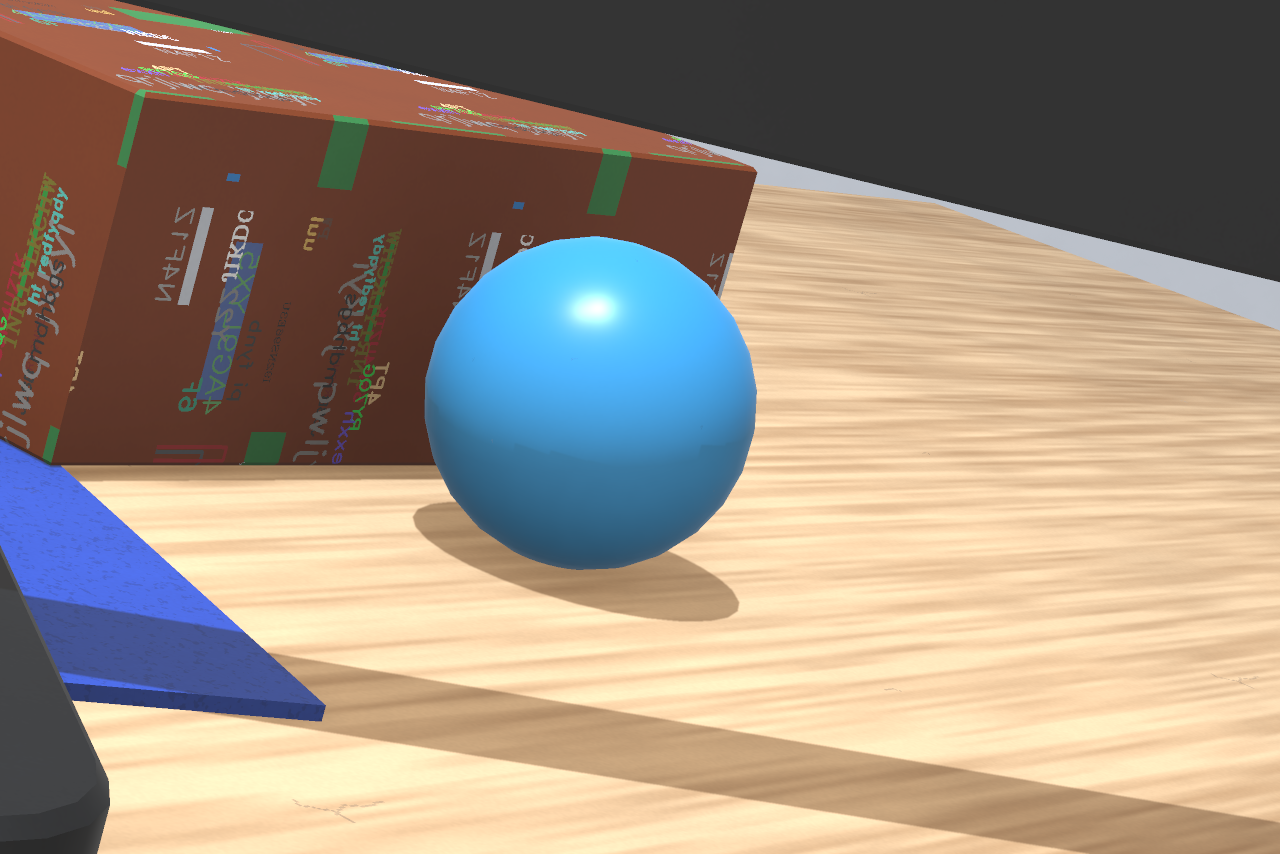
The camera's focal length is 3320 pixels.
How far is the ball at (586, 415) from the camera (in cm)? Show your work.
Physical span: about 5.6 cm
Edge pixels: (546, 563), (634, 243)
Span in pixels = sqrt((634 - 546)^2 + (563 - 243)^2) = 332 px
Depth = focal length * physical span / span in pixels = 3320 * 5.6 / 332 = 56.0 cm
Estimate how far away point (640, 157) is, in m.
0.620
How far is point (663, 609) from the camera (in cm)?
56.1
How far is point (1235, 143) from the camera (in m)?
0.463
